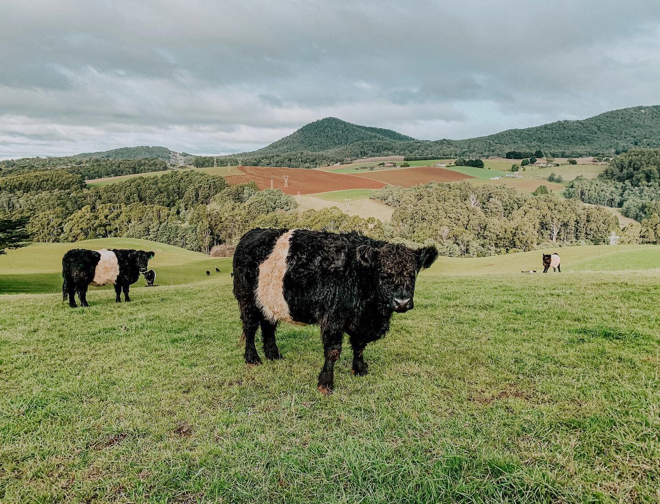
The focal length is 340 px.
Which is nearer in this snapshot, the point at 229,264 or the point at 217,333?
the point at 217,333

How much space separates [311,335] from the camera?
7949 mm

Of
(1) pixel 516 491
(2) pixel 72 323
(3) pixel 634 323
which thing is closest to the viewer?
(1) pixel 516 491

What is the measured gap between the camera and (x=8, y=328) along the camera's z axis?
862 centimetres

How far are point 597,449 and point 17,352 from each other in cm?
951

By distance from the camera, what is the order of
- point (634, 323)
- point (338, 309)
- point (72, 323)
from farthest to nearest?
point (72, 323) → point (634, 323) → point (338, 309)

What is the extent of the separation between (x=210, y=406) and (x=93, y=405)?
5.31 feet

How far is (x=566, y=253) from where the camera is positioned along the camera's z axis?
118 ft

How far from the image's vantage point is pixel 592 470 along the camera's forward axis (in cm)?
295

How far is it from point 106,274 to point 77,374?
7.98m

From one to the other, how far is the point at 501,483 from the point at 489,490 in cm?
15

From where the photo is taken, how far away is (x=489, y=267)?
35938mm

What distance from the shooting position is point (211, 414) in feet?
14.2

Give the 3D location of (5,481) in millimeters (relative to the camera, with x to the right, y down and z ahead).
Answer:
(-3089, 2190, 3211)

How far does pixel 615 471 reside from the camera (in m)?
2.92

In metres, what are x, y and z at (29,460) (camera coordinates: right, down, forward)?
(-3.12, 2.16, 3.49)

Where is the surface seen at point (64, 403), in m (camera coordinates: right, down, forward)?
(-3.65, 2.08, 4.64)

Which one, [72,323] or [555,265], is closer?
[72,323]

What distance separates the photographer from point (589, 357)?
5.40 meters

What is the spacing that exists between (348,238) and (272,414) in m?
2.84

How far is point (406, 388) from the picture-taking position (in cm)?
483

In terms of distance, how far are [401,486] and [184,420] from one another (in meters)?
2.79

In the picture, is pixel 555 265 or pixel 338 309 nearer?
pixel 338 309
